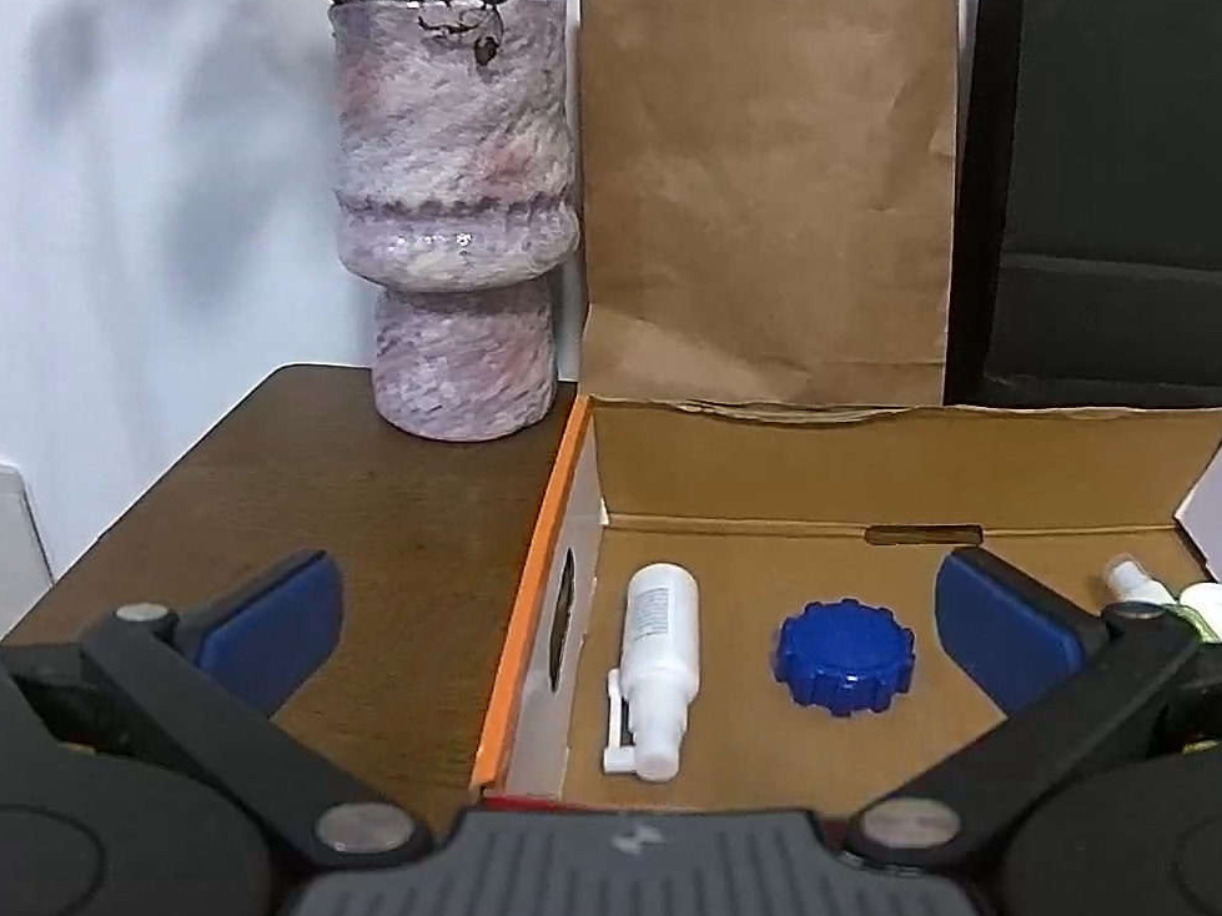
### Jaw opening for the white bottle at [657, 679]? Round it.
Around 3 cm, I'd say.

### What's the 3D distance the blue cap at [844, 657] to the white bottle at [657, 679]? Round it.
approx 7 cm

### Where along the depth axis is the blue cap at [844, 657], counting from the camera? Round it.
32 cm, roughly.

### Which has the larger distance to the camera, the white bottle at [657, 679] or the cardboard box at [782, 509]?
I'd go with the cardboard box.

